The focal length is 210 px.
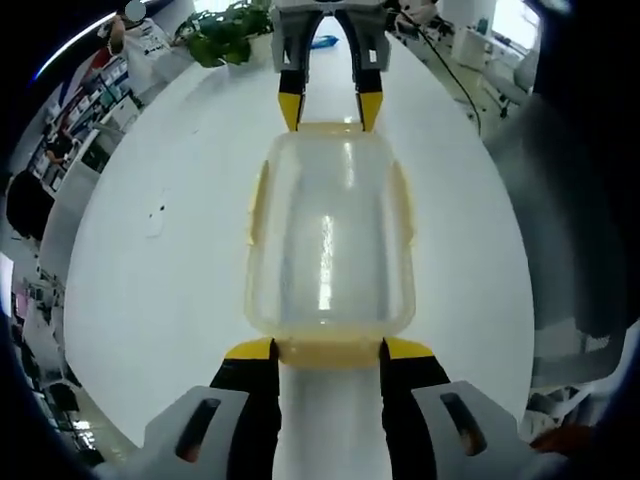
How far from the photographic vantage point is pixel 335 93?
0.362 m

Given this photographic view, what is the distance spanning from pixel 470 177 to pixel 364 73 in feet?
0.745

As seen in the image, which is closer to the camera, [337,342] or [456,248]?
[337,342]

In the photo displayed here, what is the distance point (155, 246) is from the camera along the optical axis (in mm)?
262

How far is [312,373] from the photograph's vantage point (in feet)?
0.604

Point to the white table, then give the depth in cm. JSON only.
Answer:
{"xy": [159, 299], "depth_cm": 22.7}

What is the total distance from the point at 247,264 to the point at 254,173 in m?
0.138

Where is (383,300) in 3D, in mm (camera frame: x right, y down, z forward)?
(53, 56, 187)

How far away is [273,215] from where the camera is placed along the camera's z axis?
22.1 centimetres

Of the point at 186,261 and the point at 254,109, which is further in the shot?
the point at 254,109

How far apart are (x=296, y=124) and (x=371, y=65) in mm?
90

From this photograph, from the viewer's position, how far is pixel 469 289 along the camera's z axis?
202mm

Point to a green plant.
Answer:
(225, 36)

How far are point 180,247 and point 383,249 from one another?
0.273 m

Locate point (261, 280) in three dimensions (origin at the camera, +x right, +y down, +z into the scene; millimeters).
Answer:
(-63, 39, 198)

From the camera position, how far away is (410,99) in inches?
13.50

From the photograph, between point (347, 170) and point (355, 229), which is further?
point (347, 170)

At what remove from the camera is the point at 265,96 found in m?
0.385

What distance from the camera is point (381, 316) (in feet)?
0.596
